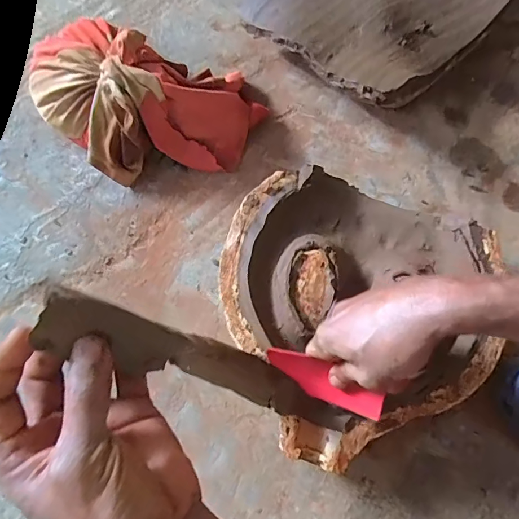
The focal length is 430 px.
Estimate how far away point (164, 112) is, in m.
0.466
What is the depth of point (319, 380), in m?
0.388
